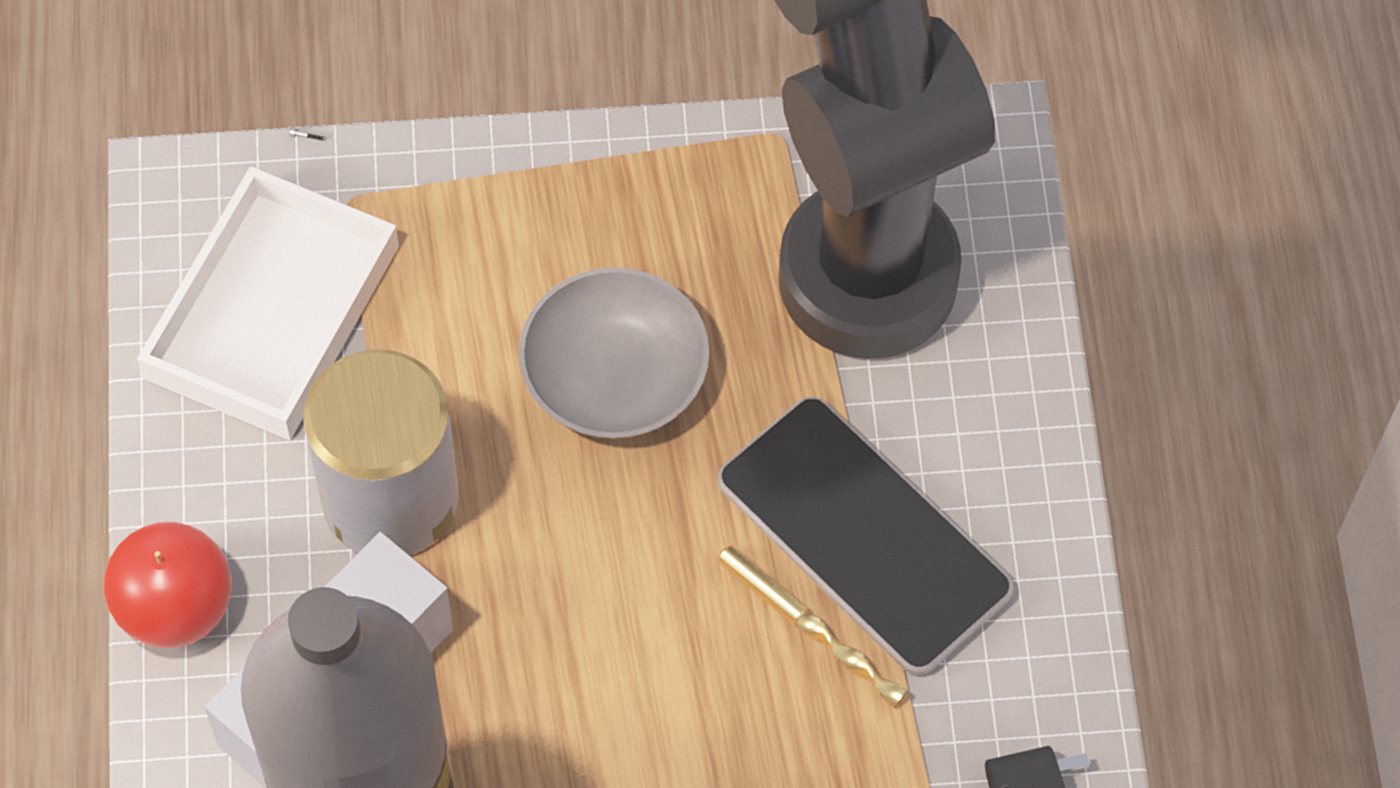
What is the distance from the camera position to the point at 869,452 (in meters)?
1.799

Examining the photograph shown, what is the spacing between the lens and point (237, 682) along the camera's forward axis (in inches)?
66.27

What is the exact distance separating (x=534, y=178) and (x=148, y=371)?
24.5 centimetres

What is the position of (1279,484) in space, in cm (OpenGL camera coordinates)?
(45.6, -7.1, -261.3)

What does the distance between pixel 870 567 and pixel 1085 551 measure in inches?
4.66

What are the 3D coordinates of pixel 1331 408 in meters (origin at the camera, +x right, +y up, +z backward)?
(0.503, -0.012, -2.643)

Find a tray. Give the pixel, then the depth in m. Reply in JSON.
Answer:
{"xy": [268, 302], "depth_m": 1.841}

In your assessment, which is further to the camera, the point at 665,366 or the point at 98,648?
the point at 98,648

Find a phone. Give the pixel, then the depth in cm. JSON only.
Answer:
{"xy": [865, 535], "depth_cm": 177.8}

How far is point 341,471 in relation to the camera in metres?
1.683

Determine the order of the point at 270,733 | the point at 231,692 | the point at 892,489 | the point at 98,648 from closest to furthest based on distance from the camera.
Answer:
the point at 270,733, the point at 231,692, the point at 892,489, the point at 98,648

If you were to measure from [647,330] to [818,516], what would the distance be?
0.146 m

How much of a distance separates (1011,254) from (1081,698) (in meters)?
0.268

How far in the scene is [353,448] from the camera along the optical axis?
5.526 feet

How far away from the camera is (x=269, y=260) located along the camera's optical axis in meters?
1.853

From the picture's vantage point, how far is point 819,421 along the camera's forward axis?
1.807 metres

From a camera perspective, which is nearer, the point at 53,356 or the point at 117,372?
the point at 117,372

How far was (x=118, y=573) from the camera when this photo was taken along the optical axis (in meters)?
1.716

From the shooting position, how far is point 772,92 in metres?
2.766
